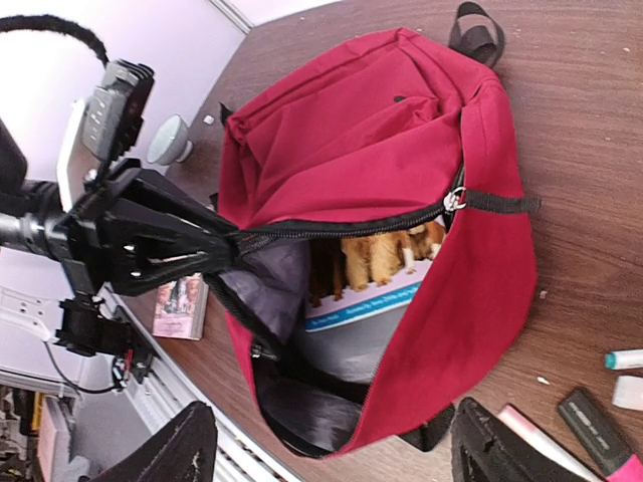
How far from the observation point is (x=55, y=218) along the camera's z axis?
0.174 metres

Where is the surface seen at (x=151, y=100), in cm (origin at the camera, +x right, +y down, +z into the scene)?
(-39.7, -31.2, 65.8)

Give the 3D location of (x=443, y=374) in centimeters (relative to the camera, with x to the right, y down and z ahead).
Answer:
(7.7, 8.9, 20.3)

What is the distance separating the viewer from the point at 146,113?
658mm

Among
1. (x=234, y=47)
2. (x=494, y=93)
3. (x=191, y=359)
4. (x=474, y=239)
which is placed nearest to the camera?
(x=474, y=239)

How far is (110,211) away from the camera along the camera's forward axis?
0.559 ft

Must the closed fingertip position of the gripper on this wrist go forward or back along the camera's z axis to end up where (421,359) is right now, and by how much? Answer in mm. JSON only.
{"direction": "forward", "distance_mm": 101}

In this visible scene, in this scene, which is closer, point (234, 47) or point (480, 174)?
point (480, 174)

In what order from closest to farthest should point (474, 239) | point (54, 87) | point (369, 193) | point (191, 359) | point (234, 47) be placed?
point (474, 239)
point (369, 193)
point (191, 359)
point (54, 87)
point (234, 47)

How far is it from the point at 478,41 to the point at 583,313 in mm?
278

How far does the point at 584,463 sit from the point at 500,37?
0.445 metres

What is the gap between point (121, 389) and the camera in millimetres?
501

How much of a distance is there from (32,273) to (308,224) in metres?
0.711

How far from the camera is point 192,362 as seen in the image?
0.423 meters

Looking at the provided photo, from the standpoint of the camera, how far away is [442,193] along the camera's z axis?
0.199 metres

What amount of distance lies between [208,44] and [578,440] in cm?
96.6

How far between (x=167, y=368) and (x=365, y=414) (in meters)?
0.391

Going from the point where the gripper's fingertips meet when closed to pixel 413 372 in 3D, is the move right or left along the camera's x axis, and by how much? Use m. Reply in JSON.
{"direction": "right", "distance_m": 0.051}

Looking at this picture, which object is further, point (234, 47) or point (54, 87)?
point (234, 47)

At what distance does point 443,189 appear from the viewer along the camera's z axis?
20.1cm

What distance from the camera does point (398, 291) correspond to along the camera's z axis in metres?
0.269

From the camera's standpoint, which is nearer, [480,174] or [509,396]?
[480,174]

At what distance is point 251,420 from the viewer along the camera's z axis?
0.339 meters

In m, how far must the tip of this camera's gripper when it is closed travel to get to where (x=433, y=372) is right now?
0.131

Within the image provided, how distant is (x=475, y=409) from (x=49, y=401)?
981mm

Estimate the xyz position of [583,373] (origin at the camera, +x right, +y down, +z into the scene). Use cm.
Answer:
(19.3, 10.1, 19.2)

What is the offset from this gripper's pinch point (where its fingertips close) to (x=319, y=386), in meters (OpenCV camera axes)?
(-0.008, 0.076, 0.191)
